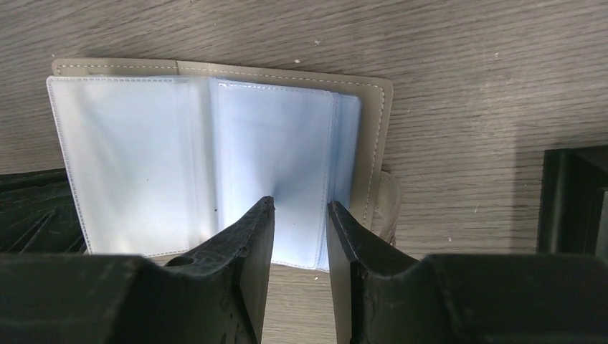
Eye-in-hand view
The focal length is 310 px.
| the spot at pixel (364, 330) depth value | 65 millimeters |
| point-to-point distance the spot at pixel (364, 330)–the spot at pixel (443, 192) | 97 millimeters |
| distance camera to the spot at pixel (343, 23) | 127 millimeters |
